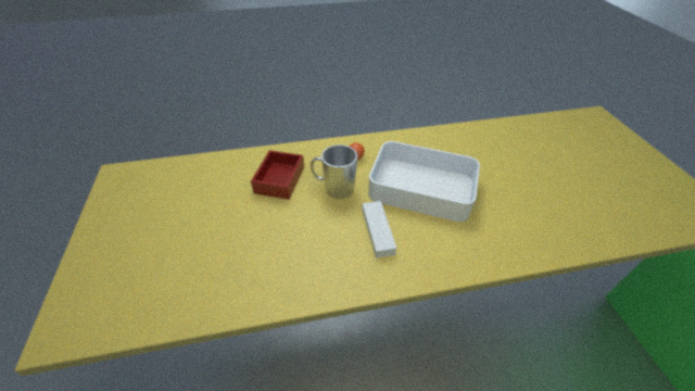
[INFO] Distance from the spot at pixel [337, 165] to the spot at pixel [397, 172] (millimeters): 196
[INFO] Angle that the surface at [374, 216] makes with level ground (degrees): 1
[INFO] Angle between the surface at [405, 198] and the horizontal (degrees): 90
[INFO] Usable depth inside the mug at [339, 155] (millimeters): 125
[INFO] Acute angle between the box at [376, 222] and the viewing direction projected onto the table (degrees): 11
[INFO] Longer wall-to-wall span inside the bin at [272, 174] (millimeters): 130
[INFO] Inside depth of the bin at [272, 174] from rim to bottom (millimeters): 42
